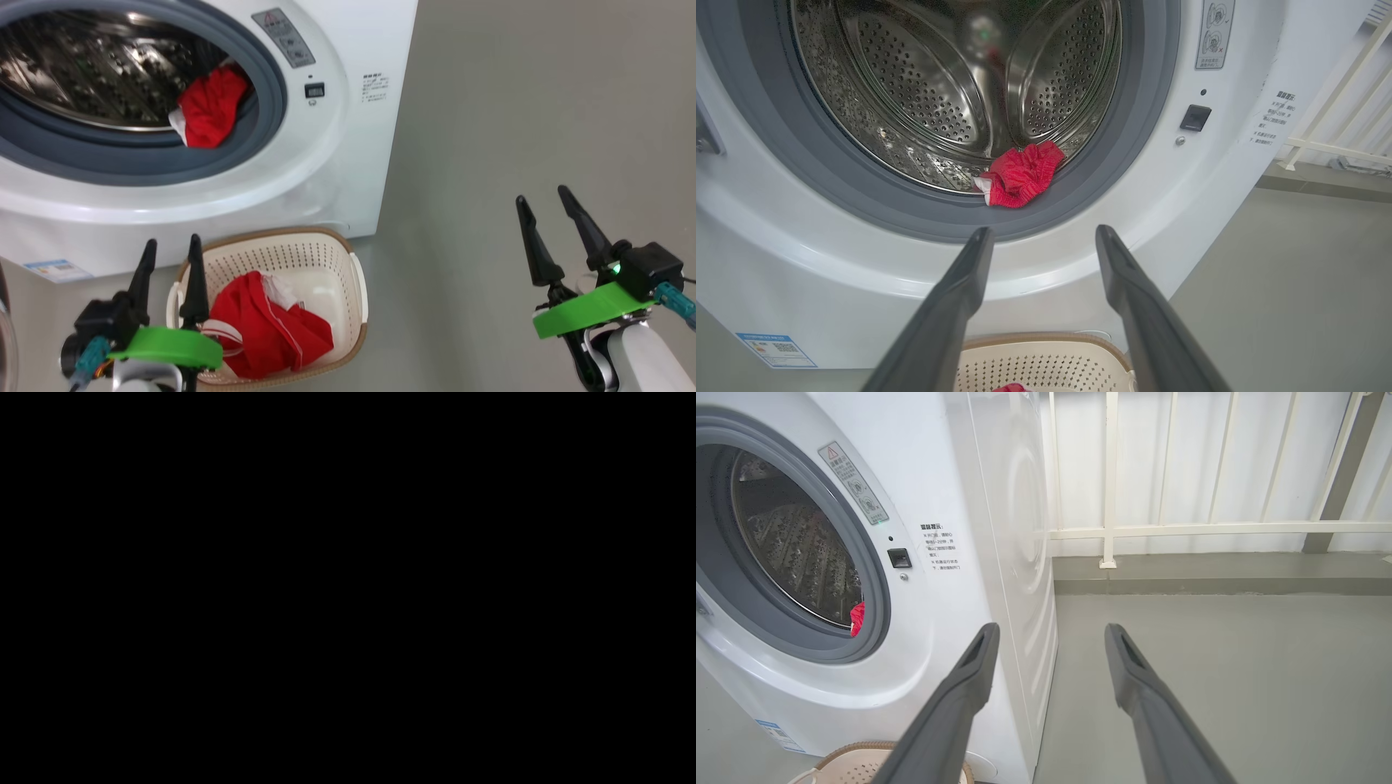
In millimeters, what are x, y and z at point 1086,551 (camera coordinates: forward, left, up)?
(1336, -210, 290)

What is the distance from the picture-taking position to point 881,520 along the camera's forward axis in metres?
0.275

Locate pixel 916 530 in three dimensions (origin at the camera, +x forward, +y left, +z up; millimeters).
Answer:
(254, 121, 75)

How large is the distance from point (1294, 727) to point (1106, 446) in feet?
3.691

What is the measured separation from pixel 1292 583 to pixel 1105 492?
2.646 feet

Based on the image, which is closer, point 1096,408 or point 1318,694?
point 1318,694

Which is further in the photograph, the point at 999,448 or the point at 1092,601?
the point at 1092,601

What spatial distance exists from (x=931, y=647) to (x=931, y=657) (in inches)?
0.63

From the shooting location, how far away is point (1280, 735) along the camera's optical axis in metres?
0.547

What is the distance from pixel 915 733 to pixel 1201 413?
138.6cm

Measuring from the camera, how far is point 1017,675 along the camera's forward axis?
1.282 feet

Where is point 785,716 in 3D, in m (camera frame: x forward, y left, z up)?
(0.501, 0.505, -0.212)

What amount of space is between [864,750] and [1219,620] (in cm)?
105.7

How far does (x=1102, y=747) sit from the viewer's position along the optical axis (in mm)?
573

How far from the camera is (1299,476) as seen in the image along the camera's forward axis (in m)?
1.036

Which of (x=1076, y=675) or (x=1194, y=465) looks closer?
(x=1076, y=675)

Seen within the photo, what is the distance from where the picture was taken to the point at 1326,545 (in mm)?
1143

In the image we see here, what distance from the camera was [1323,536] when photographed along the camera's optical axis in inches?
44.64

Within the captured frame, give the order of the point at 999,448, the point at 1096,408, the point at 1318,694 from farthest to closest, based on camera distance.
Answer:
1. the point at 1096,408
2. the point at 1318,694
3. the point at 999,448

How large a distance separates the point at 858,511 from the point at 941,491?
4.43 inches

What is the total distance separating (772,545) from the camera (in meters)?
0.497

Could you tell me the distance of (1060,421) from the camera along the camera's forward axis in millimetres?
1098

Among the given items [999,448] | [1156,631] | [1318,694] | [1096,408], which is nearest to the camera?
[999,448]
